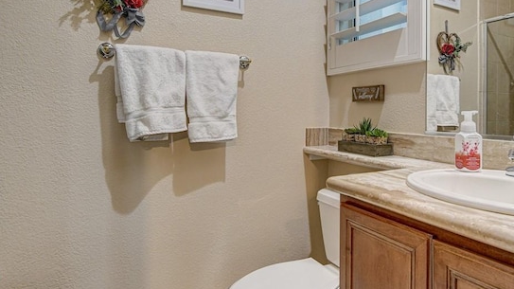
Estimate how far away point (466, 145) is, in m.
1.004
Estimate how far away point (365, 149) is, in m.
1.422
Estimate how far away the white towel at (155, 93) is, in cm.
126.3
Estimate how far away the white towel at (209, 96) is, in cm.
140.5
